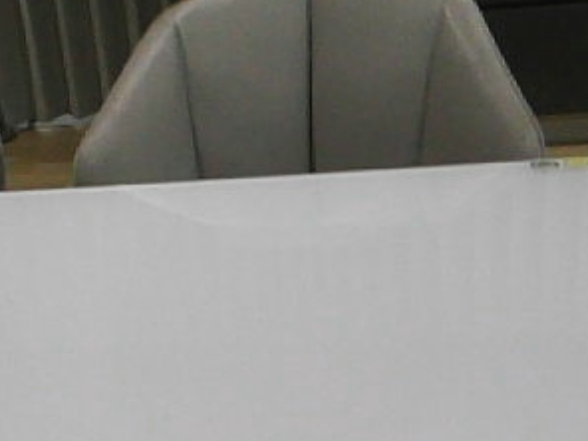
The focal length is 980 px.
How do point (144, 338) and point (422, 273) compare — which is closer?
point (144, 338)

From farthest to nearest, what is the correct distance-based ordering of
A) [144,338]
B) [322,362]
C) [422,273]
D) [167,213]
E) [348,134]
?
[348,134]
[167,213]
[422,273]
[144,338]
[322,362]

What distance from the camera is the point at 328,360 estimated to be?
0.580 m

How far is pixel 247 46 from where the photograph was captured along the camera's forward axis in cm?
109.1

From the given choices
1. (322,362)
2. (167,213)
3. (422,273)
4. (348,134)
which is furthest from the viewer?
(348,134)

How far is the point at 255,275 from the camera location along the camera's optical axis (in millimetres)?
707

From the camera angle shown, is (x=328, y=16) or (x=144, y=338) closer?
(x=144, y=338)

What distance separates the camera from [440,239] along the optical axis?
75.6 cm

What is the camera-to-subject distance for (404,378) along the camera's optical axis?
556 millimetres

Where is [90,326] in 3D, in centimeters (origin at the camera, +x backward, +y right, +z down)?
(-63.8, -13.5, 7.0)

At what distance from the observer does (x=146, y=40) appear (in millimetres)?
1084

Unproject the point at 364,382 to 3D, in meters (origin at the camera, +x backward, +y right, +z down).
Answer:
(-0.555, 0.040, 0.092)

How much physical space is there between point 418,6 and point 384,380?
0.589m

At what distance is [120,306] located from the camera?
2.186 feet

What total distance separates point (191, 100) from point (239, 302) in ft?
1.521

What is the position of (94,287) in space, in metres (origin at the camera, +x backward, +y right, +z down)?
(-0.701, -0.145, 0.048)

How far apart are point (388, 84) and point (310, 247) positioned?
13.95 inches

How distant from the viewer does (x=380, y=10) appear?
1.061 metres

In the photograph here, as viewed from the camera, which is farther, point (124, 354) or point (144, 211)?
point (144, 211)

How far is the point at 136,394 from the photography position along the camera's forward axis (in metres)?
0.551

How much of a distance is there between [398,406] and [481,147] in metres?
0.503

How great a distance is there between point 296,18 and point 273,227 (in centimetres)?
38.1

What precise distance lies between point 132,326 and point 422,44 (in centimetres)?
53.6
